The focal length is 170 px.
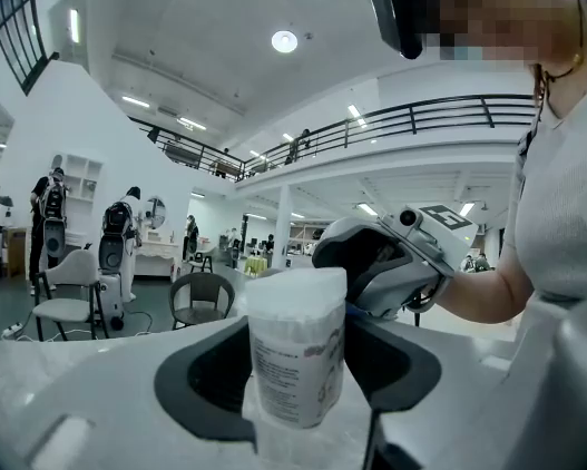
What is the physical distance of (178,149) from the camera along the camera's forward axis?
395.2 cm

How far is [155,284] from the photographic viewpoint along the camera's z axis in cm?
246.5

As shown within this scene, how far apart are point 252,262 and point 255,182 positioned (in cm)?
250.3

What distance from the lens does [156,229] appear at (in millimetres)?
2533

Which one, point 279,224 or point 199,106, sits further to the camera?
point 199,106

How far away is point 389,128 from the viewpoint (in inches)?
99.49

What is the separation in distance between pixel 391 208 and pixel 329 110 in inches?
156.47

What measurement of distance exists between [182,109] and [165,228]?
5.907m

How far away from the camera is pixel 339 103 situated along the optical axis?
4.583 m

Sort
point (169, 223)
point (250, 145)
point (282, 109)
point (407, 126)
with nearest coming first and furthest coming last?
point (407, 126)
point (169, 223)
point (282, 109)
point (250, 145)

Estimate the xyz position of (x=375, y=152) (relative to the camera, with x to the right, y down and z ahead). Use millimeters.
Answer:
(1343, -1363, 2420)

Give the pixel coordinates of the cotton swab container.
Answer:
[294, 340]

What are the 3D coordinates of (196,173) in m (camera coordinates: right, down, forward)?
(-2.854, -1.815, 4.417)

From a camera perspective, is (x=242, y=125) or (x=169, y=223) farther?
(x=242, y=125)

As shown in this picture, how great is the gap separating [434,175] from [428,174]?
133mm

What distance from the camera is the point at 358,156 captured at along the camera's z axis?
2667 mm

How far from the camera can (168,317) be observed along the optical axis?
166.9 cm

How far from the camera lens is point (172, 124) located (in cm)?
562.7
